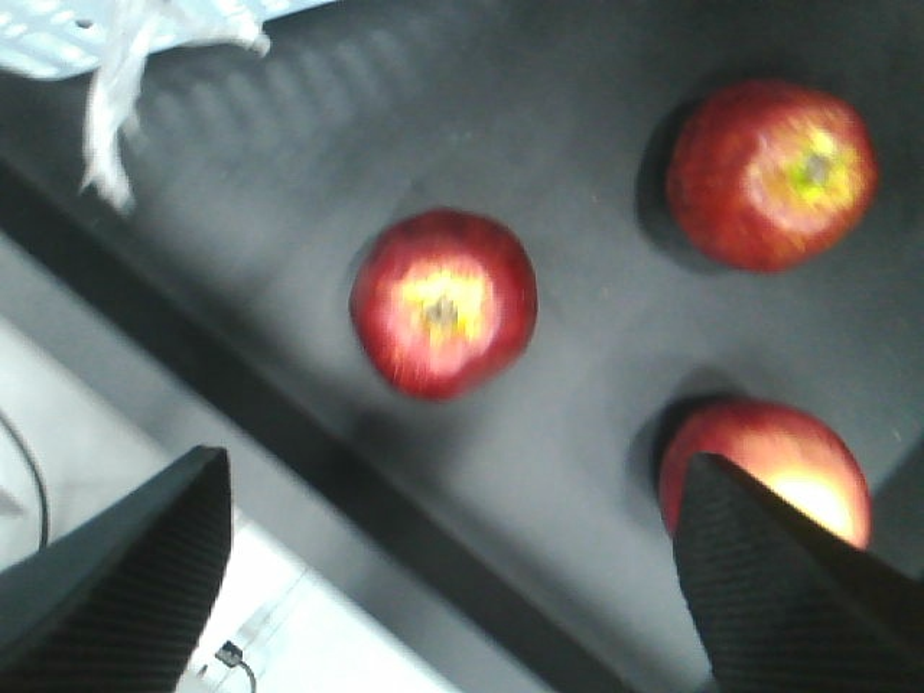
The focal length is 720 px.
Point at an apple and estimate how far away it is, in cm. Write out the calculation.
Position in the image: (771, 172)
Opposite edges: (744, 269), (799, 87)
Apparent size = sqrt((799 - 744)^2 + (269 - 87)^2) = 190 px
Actual size ≈ 7.0 cm
Depth = focal length * actual size / apparent size = 720 * 7.0 / 190 = 26.5 cm
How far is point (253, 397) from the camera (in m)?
0.316
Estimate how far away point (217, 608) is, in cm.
35.0
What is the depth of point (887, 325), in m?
0.342
